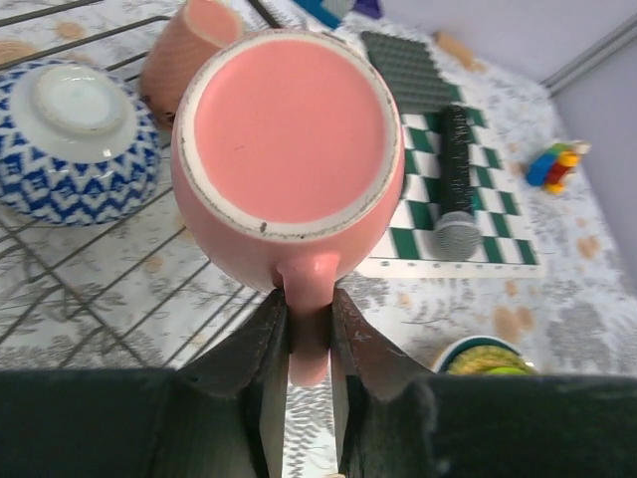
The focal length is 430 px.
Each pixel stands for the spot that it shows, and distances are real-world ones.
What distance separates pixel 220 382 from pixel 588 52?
96.7cm

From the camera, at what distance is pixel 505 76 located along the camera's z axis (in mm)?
779

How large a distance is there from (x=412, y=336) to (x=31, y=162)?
1.115 feet

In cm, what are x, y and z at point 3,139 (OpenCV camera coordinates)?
(-17.8, -5.6, 23.8)

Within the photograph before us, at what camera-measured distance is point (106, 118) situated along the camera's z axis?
0.257m

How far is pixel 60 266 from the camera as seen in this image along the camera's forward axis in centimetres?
28.1

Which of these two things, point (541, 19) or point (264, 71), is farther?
point (541, 19)

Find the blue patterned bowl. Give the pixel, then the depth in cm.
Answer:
(66, 139), 24.4 cm

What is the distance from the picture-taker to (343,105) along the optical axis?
0.111 m

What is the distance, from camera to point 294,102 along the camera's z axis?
0.110 m

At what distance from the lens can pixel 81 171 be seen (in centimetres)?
25.0

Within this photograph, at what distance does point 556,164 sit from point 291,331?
658 millimetres

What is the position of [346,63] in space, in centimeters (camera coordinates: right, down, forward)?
(0.7, -4.6, 11.2)

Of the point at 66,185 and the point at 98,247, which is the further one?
the point at 98,247

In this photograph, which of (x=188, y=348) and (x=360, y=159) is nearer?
(x=360, y=159)

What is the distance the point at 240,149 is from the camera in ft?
0.349

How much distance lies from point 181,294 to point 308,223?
0.778 ft

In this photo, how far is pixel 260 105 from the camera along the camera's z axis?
0.108m
